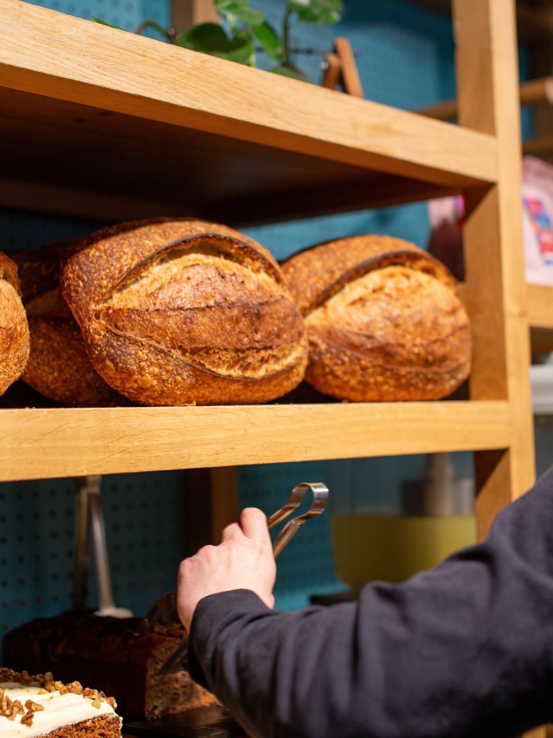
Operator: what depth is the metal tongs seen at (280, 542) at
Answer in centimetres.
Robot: Around 130.3 centimetres.
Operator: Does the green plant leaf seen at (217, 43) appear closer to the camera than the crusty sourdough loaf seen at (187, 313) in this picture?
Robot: no
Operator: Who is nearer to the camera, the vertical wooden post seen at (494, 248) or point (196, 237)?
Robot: Point (196, 237) is the nearer one.
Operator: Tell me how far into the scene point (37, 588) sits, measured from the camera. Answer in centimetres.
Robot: Estimated at 157.1 centimetres.
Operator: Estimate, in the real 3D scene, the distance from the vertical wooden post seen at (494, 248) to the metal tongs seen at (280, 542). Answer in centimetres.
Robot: The distance is about 42.5 centimetres.
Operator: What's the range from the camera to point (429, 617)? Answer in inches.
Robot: It's 39.1 inches away.
